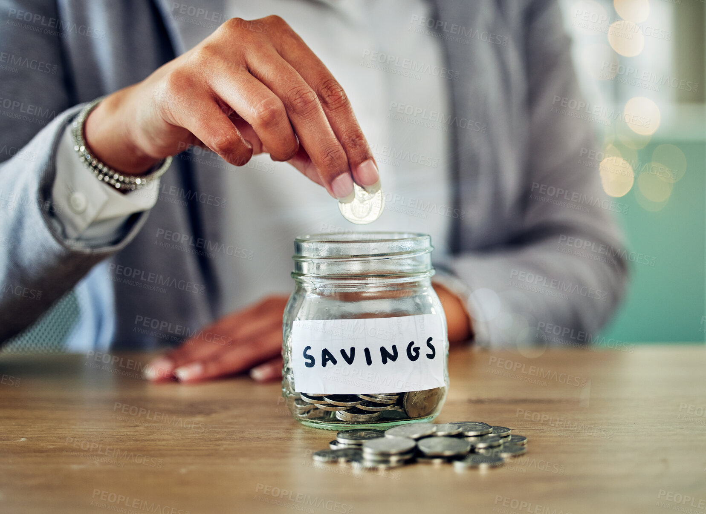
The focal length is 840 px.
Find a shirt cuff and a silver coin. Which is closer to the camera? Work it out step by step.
Shirt cuff: at (92, 199), depth ≈ 49.9 cm
Silver coin: at (411, 430), depth ≈ 37.1 cm
Comparison: 37.1 < 49.9
Closer: silver coin
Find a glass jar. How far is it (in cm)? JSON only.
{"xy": [364, 332], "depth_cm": 38.6}
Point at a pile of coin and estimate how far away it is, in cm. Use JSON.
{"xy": [425, 446], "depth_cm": 35.3}
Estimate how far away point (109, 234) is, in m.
0.528
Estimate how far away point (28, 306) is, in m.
0.539
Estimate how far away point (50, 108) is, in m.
0.682
